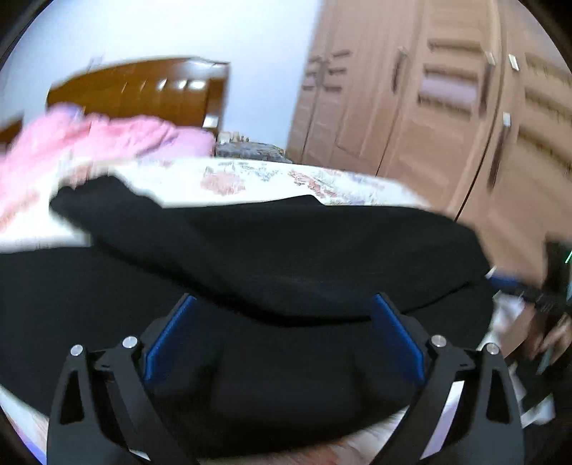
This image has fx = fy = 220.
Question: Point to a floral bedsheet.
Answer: (250, 179)

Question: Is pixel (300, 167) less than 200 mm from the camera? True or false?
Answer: False

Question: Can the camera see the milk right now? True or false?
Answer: False

